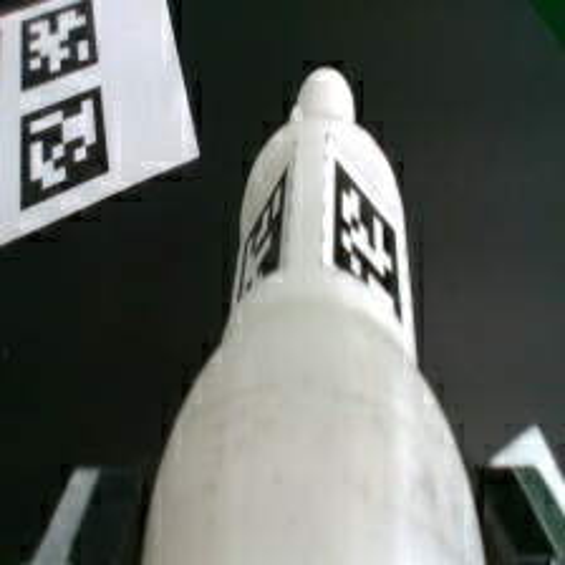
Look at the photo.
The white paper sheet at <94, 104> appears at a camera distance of 0.249m.
